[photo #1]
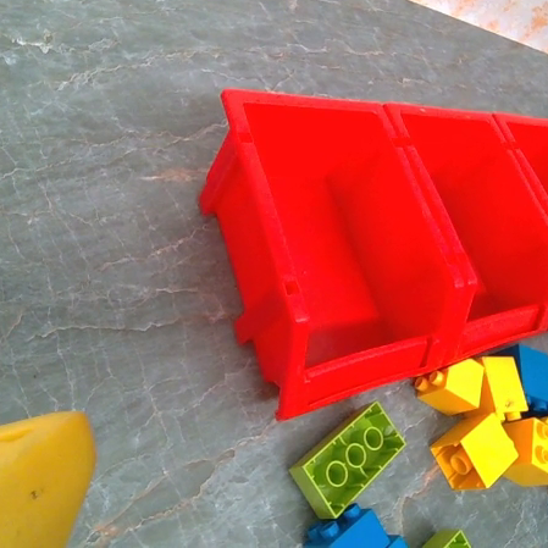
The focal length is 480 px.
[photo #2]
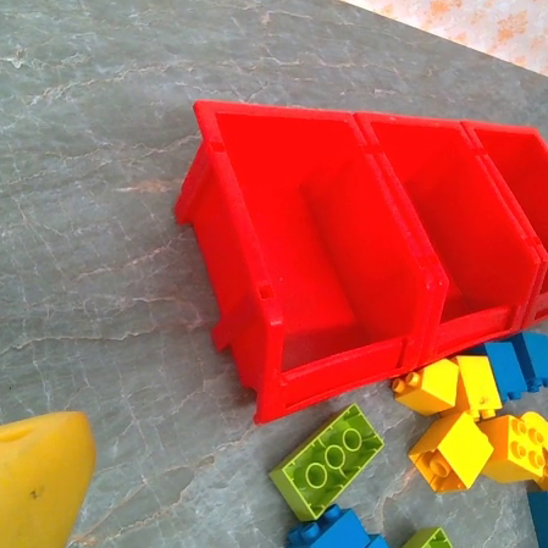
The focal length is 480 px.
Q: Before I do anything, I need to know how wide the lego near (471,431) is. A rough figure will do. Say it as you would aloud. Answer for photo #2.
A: five centimetres
